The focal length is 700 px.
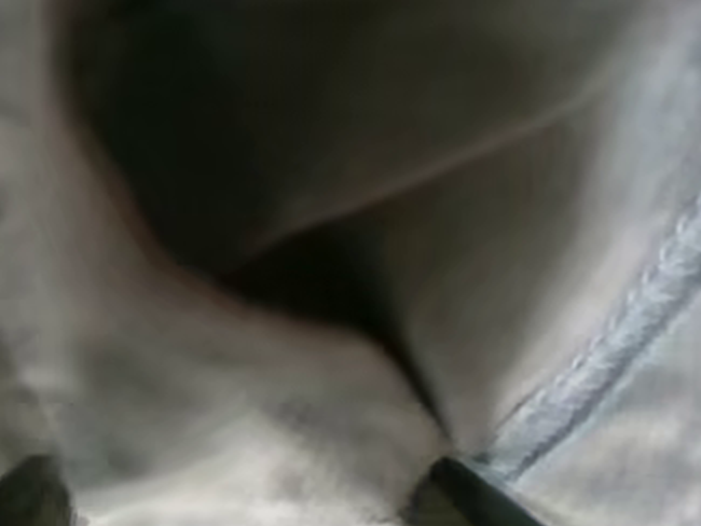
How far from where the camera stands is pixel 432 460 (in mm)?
101

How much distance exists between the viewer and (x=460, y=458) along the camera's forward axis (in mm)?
101

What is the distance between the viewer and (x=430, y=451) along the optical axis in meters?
0.10

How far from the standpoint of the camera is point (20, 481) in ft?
0.26

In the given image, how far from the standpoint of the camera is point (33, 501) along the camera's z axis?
0.08m

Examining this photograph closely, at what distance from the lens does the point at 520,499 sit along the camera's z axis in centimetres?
10.7
